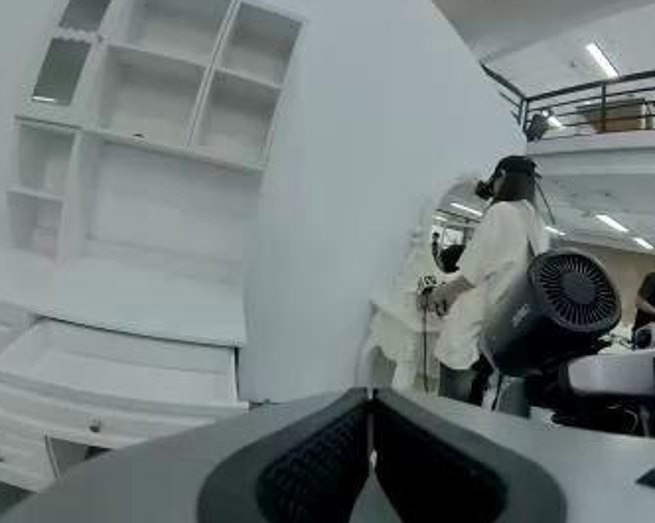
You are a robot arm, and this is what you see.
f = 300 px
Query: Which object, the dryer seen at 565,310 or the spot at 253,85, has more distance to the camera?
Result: spot at 253,85
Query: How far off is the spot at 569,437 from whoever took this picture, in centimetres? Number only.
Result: 5.7
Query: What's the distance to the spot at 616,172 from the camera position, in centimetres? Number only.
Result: 268.2
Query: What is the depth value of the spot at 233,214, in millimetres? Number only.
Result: 1320
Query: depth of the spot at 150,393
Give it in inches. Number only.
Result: 27.1
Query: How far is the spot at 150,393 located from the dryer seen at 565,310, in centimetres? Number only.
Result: 85.9
